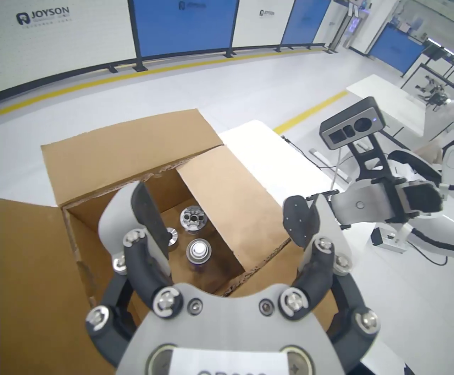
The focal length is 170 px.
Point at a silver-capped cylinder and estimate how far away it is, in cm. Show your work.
Position in the image: (197, 250)
Edges: (190, 241), (207, 261)
Span in the image = sqrt((207 - 190)^2 + (261 - 241)^2) = 26 px
Actual span ≈ 4.4 cm
Distance from the camera = focal length * actual span / span in the image = 170 * 4.4 / 26 = 28.8 cm
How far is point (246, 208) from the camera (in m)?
0.298
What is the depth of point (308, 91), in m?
2.522
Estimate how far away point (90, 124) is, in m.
1.366
